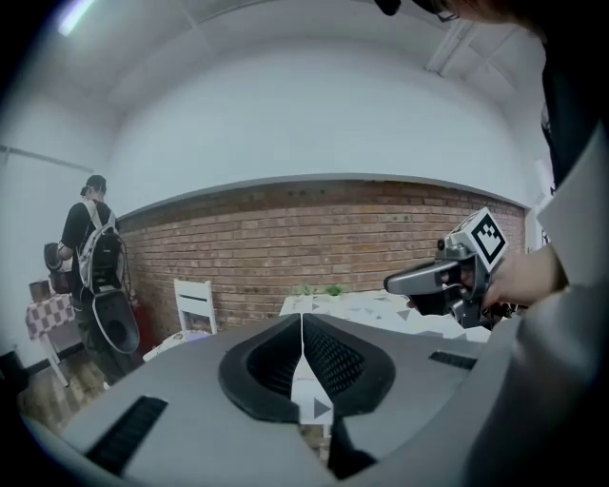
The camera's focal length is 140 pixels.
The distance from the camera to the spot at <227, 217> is 0.85 m.
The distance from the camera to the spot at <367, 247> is 0.81 m.
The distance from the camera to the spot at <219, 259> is 0.87 m.
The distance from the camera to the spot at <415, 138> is 0.63 m.
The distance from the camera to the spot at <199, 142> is 0.70 m.
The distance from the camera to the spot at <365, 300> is 0.71 m.
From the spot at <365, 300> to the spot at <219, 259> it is 0.93 m.
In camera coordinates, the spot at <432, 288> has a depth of 0.14 m.
